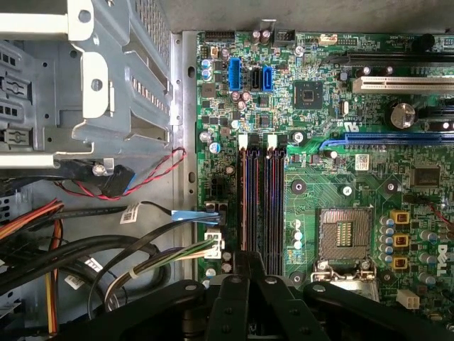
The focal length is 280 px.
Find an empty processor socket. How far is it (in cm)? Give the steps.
Location: (344, 238)
Endpoints: (319, 234), (369, 234)
Apparent span = 369 - 319 = 50 px
Physical span: about 4.1 cm
Distance = focal length * physical span / apparent span = 280 * 4.1 / 50 = 23.0 cm
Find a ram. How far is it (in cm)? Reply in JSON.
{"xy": [245, 205], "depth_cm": 21.2}
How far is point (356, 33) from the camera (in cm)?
21.8
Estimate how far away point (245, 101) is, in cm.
21.0
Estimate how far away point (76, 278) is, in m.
0.216
